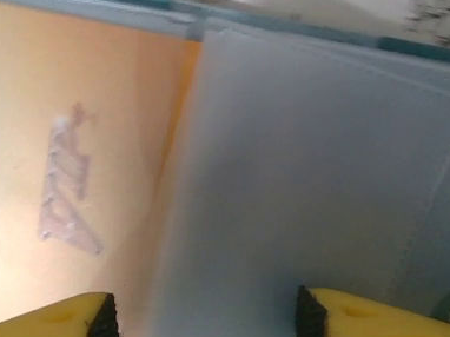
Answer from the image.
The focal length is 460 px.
If the robot was trying to centre the orange-tan card near 58,196, did its aim overshoot to the left?
Answer:
No.
If a wiper moved leftward across the whole photo, which would it pass later, the translucent grey-blue leaf near 329,196 or the orange-tan card near 58,196?
Answer:
The orange-tan card.
If you faced the camera, which of your ears, left or right, would be nearer to the translucent grey-blue leaf near 329,196?
Answer:
Left.
